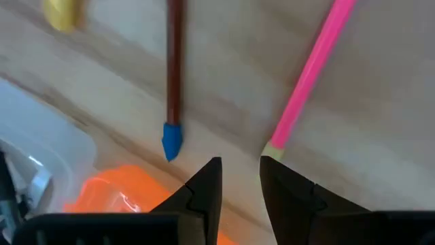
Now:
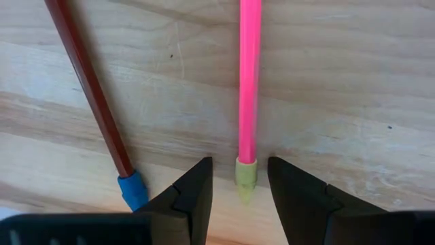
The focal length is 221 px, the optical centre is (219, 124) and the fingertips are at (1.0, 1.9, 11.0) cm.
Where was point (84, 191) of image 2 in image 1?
[130, 124]
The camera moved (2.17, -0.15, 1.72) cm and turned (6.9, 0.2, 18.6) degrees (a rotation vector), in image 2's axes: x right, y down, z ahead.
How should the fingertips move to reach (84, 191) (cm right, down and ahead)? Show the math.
In image 1: (130, 124)
Lens distortion: small
Corrected for the turn = (130, 124) rotated by (-6.9, -0.2, -18.6) degrees = (137, 179)
Shift in x = 137 - 84 = 53 px
Pixels from centre = 137 - 219 = -82 px
Depth = (focal length * move right - pixels from centre * move ahead) / shift = (221 * 2.17 - (-82) * 1.72) / 53 = (479.57 - (-141.04)) / 53 = 620.61 / 53 = 11.7 cm
Right of the camera = (x - centre x) * depth / focal length = (84 - 219) * 11.7 / 221 = -7.1 cm
Down from the camera = (y - centre y) * depth / focal length = (191 - 124) * 11.7 / 221 = 3.5 cm
From the fingertips = (right, down, depth) - fingertips = (-7.1, 3.5, 11.7) - (1.0, 1.9, 11.0) = (-8.1, 1.6, 0.7) cm
Would the fingertips close on that exact spot? no
